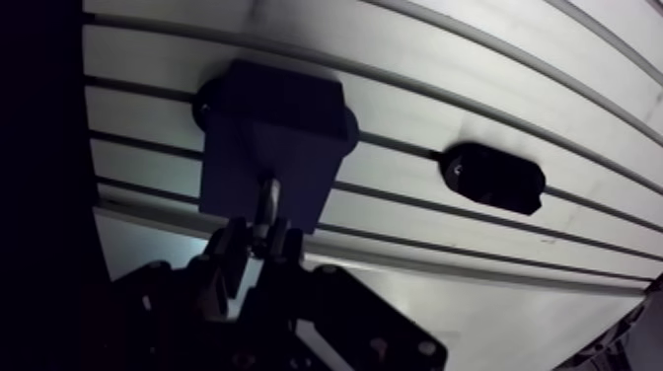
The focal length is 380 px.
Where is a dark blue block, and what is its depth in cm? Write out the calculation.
Location: (279, 122)
Opposite edges: (206, 133), (341, 159)
Apparent size = sqrt((341 - 206)^2 + (159 - 133)^2) = 137 px
Physical size: about 7.3 cm
Distance from the camera = focal length * physical size / apparent size = 380 * 7.3 / 137 = 20.2 cm
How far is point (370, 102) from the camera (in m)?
0.256
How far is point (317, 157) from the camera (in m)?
0.202
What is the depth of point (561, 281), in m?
0.420
